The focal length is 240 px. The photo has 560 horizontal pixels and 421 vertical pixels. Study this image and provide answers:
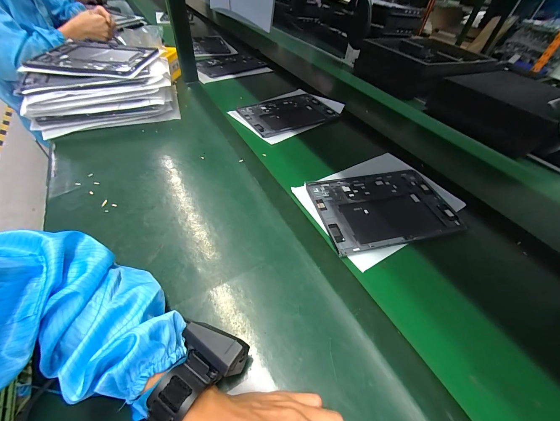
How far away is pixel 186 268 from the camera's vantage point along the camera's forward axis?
1.145 feet

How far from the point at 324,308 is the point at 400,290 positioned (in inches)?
4.61

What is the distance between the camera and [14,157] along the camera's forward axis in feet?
5.433

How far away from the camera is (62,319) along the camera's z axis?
23.7 centimetres

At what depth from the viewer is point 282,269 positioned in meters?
0.354

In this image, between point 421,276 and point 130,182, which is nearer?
point 421,276

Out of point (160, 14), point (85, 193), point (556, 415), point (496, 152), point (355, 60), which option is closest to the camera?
point (556, 415)

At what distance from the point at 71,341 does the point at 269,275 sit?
223 millimetres

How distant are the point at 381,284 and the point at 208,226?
282 millimetres

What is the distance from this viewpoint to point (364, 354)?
0.923ft

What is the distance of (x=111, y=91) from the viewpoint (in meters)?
0.553

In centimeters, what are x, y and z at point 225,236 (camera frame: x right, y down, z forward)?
(-8.7, 4.2, 38.9)

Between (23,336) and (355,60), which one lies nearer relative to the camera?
(23,336)

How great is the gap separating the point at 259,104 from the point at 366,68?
1.822 ft

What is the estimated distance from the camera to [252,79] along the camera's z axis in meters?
0.901

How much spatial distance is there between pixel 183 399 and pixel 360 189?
42.1 centimetres

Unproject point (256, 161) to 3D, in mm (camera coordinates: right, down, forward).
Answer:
(-51, -104, 515)

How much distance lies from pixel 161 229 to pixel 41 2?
4.186 feet

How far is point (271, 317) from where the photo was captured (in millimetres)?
307

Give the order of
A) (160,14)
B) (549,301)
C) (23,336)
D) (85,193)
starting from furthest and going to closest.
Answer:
(160,14) → (85,193) → (549,301) → (23,336)

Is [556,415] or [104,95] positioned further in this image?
[104,95]

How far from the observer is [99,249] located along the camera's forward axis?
0.292m

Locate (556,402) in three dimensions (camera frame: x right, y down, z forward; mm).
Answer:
(305, 212, 266)
